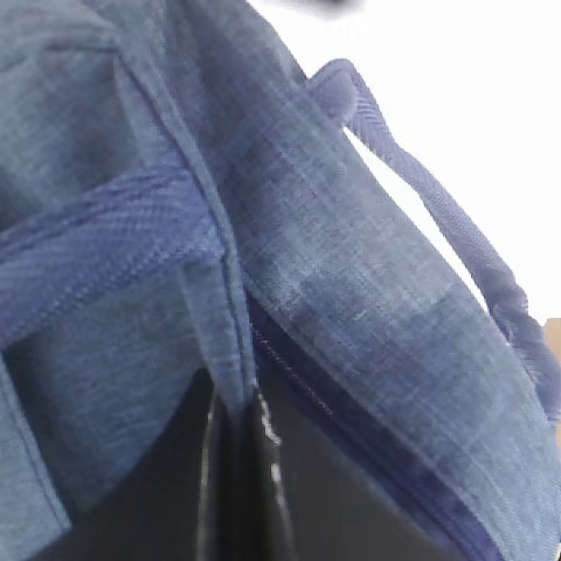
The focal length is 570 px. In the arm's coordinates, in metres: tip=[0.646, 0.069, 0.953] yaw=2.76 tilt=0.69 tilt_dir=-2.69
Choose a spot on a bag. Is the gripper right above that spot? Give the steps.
Bag: at (222, 380)
Where the gripper would land: (42, 373)
Error right in the image ≈ -0.012 m (as if seen from straight overhead; perspective puts the point's pixel right of the landing spot)
Error up in the image ≈ 0.012 m
Image right, in the arm's axes = (cos(yaw), sin(yaw)) = (cos(2.76), sin(2.76)) = (-0.928, 0.372)
Image up, in the arm's axes = (-sin(yaw), cos(yaw)) = (-0.372, -0.928)
Move = error right × image right + error up × image up = -0.012 × (-0.928, 0.372) + 0.012 × (-0.372, -0.928) = (0.007, -0.016) m
Goal = tip + move = (0.646, 0.069) + (0.007, -0.016) = (0.653, 0.053) m
Distance to move = √(0.007² + (-0.016)²) = 0.017 m
Lined up (within 0.02 m)? 0.017 < 0.02, so yes
